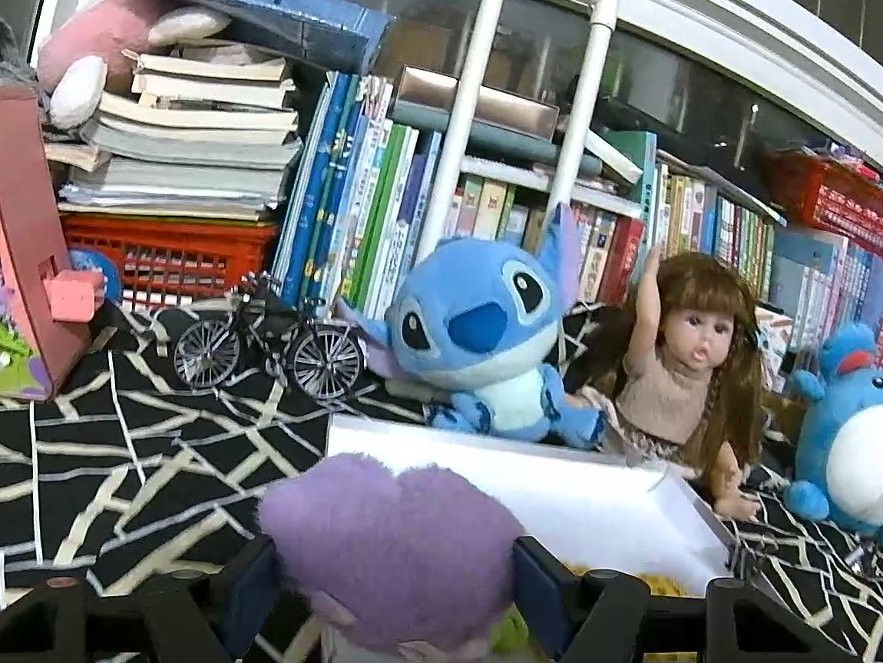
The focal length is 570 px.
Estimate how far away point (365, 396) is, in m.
0.556
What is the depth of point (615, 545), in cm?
39.2
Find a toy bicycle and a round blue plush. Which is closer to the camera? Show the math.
Toy bicycle: at (315, 356), depth ≈ 51.9 cm
Round blue plush: at (864, 432), depth ≈ 46.2 cm
Compare the depths: 46.2 < 51.9
Closer: round blue plush
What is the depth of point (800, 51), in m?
0.564
